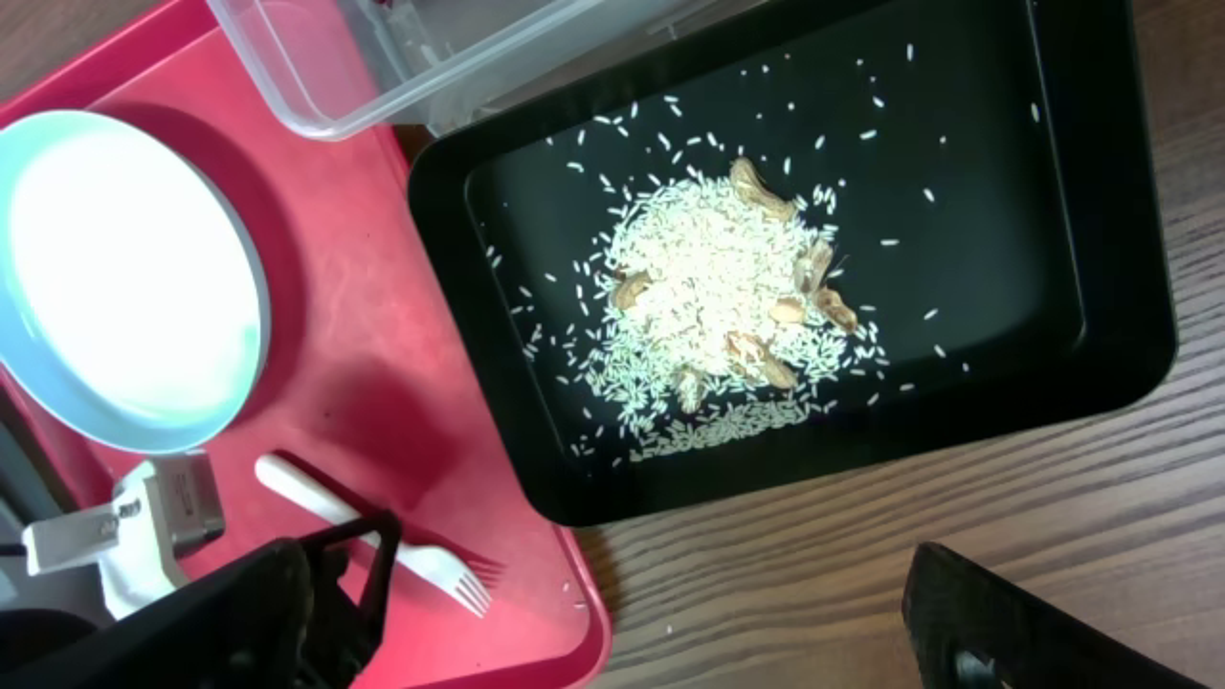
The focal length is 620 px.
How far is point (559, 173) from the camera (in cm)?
28.7
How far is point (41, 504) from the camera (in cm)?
39.0
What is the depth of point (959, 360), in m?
0.28
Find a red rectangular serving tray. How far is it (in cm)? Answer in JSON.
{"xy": [368, 402], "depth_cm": 33.9}
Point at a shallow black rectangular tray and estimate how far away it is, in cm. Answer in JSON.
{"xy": [1030, 255], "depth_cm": 26.1}
